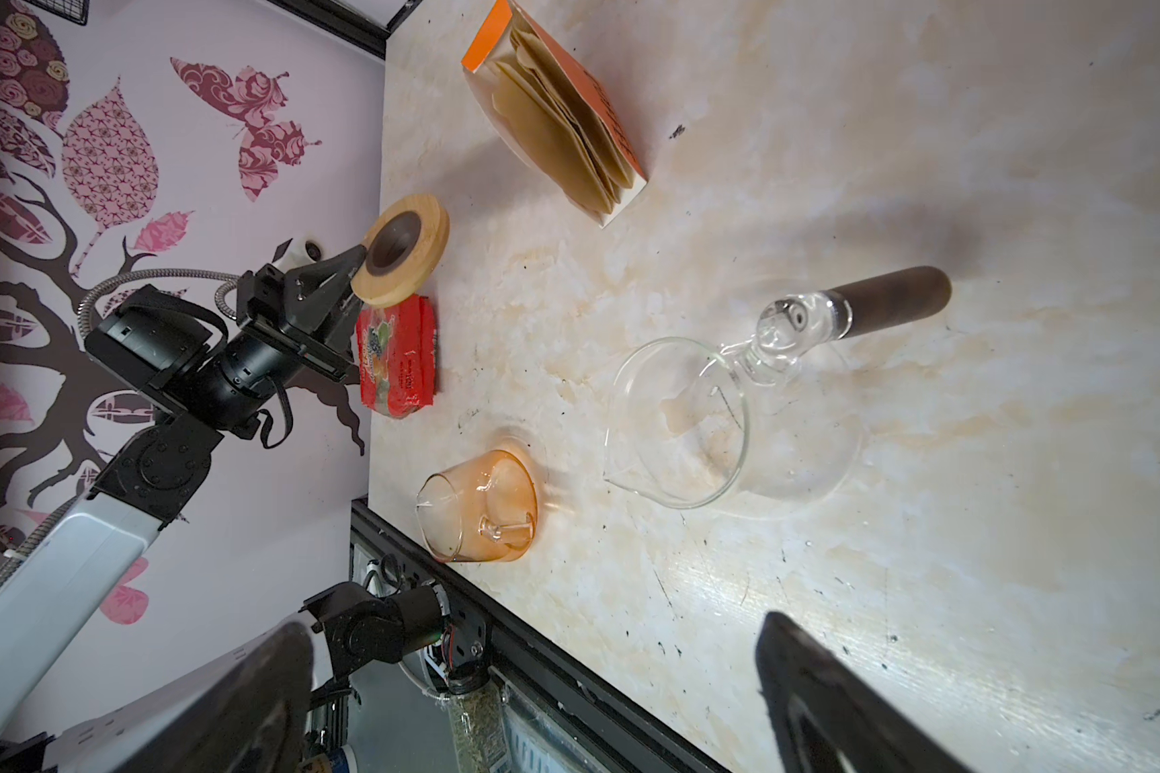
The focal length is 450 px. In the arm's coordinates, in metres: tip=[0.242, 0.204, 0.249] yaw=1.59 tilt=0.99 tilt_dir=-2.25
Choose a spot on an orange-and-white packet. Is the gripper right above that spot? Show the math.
Orange-and-white packet: at (544, 102)
Where the gripper would land: (853, 508)
Gap right in the image: about -0.150 m
Gap up in the image: about 0.263 m
Image right, in the arm's axes = (cos(yaw), sin(yaw)) = (cos(1.59), sin(1.59)) = (-0.019, 1.000)
Image up, in the arm's axes = (-sin(yaw), cos(yaw)) = (-1.000, -0.019)
Move = gap right * image right + gap up * image up = -0.150 * (-0.019, 1.000) + 0.263 * (-1.000, -0.019) = (-0.260, -0.155) m
New position = tip + move = (0.242, 0.204) + (-0.260, -0.155) = (-0.018, 0.049) m
Length of the move = sqrt((-0.260)^2 + (-0.155)^2) = 0.303 m
Lined up (within 0.02 m)? 0.303 >= 0.02, so no
